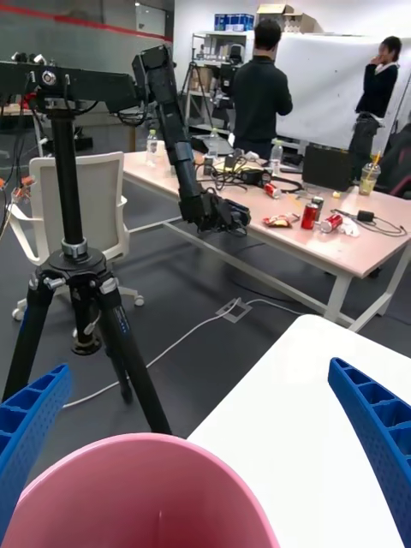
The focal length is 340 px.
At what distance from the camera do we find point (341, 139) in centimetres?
521.8

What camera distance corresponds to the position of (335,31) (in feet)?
16.862

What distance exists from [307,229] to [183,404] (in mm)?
923

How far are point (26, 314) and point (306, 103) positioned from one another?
5.793 meters

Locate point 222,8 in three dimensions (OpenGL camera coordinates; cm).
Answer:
(30.3, 440.1, -549.3)

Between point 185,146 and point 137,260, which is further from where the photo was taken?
point 137,260

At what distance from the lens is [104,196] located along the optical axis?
1658 mm

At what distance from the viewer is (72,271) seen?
23.09 inches

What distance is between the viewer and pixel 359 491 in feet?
1.406

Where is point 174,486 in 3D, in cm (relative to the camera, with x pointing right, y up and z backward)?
(-2.2, -15.9, -25.0)

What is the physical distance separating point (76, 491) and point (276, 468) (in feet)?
1.009

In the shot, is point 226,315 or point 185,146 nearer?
point 185,146

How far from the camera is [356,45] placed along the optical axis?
15.471ft

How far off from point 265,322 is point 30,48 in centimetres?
578.9

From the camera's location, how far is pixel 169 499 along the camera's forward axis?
259mm

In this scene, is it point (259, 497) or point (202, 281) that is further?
point (202, 281)

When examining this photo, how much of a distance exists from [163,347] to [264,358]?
4.000 ft

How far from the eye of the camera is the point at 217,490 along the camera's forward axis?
0.229 meters

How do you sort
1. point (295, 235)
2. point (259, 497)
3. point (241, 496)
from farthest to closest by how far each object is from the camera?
point (295, 235), point (259, 497), point (241, 496)

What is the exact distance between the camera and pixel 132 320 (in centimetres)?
194.7

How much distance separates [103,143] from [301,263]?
3.902 meters

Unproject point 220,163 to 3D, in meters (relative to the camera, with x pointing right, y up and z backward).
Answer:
(0.111, 0.751, -2.242)

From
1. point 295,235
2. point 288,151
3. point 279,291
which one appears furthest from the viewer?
point 288,151
